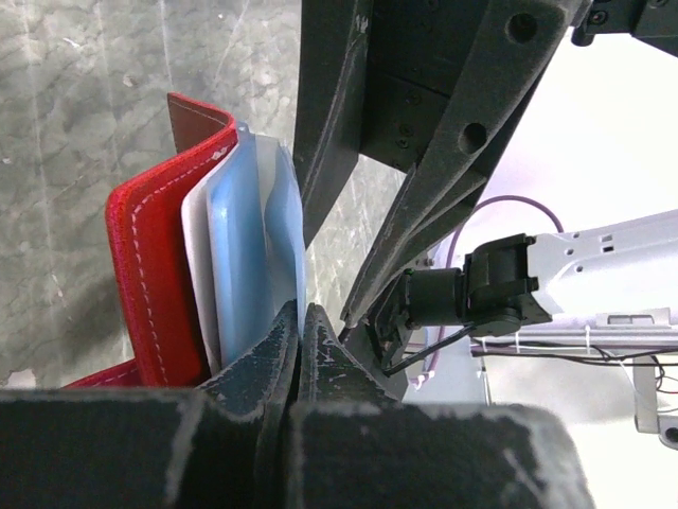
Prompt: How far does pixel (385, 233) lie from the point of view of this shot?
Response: It's 6.3 in away.

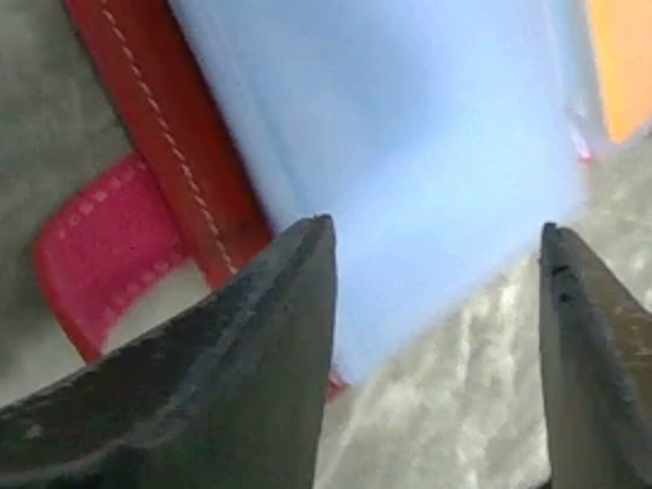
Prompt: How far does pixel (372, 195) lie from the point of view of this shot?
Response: It's 6.8 in away.

